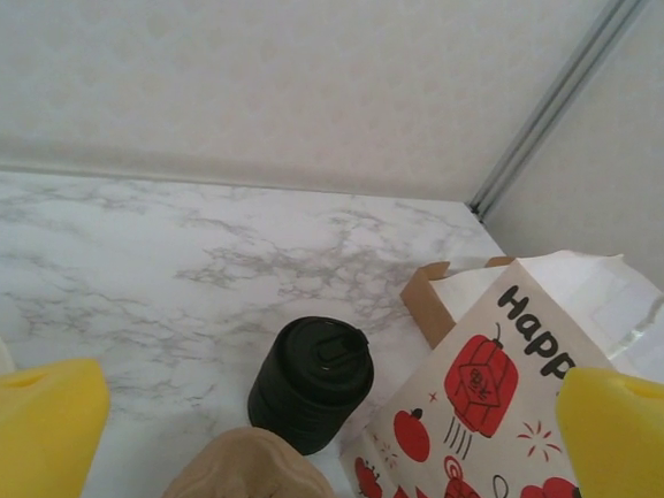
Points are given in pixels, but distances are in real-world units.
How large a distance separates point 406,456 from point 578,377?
27.6 centimetres

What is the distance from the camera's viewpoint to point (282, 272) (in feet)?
1.825

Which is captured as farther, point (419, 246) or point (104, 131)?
point (419, 246)

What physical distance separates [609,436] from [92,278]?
47.3 cm

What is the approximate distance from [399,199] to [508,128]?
0.753ft

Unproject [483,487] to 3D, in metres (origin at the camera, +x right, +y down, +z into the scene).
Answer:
(0.092, 0.144, 0.272)

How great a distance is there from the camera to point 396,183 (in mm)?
798

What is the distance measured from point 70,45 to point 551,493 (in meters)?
0.570

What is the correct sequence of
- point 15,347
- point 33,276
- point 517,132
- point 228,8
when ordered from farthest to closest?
point 517,132 → point 228,8 → point 33,276 → point 15,347

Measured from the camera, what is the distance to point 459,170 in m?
0.833

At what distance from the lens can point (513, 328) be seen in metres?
0.250

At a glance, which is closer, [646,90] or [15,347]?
[15,347]

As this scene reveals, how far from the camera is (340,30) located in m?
0.555

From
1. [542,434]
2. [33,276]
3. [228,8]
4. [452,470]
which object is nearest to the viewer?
[542,434]

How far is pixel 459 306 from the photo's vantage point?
1.926 ft

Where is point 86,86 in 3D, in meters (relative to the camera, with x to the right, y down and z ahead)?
(-0.278, -0.184, 0.504)

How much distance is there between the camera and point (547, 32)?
0.669m

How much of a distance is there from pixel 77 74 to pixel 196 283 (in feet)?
0.874

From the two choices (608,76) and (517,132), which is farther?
(517,132)

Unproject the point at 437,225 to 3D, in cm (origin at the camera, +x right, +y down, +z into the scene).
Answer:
(18.1, -3.9, 77.0)

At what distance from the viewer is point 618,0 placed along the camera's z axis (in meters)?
0.661

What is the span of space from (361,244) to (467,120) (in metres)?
0.288

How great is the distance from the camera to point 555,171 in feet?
2.572
